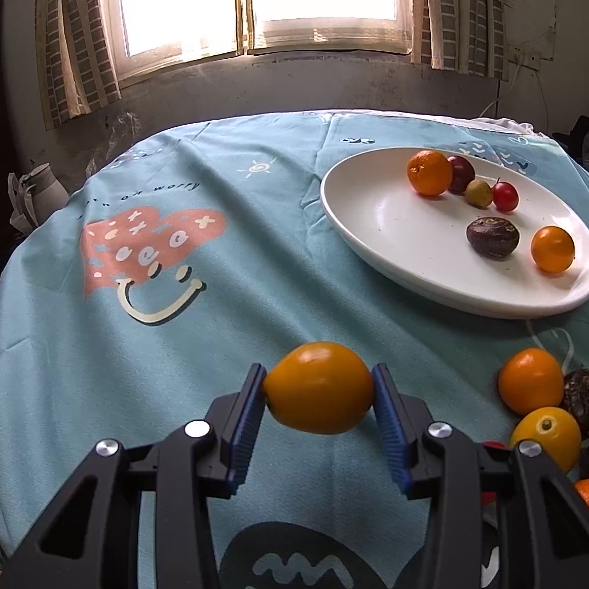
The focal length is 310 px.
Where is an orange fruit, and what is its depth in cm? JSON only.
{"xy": [320, 388], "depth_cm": 10.1}
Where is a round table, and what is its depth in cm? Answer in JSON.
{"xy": [65, 375], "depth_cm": 15.1}
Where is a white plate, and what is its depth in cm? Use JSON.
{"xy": [367, 223], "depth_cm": 25.1}
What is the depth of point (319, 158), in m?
0.35
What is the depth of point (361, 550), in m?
0.10
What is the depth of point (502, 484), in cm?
6.2
